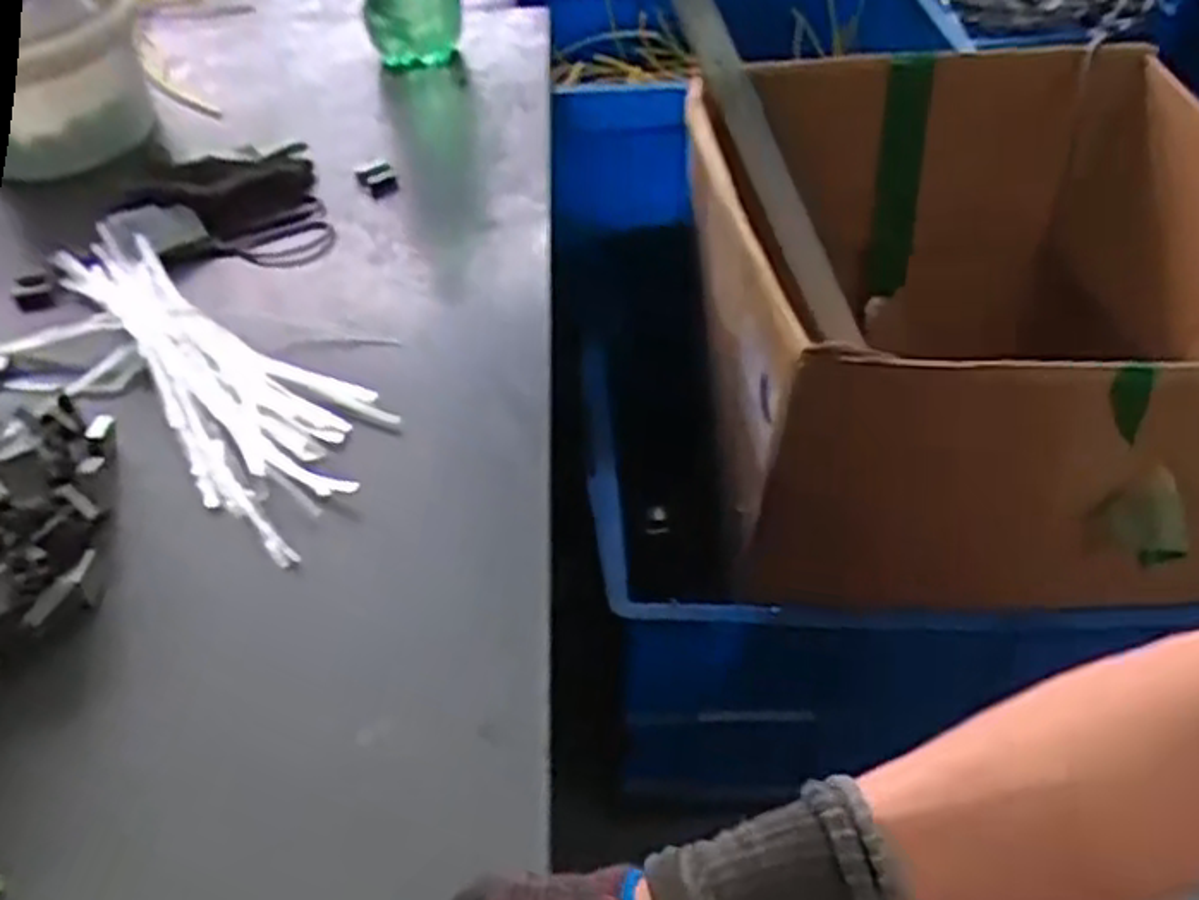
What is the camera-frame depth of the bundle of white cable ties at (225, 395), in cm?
80.9
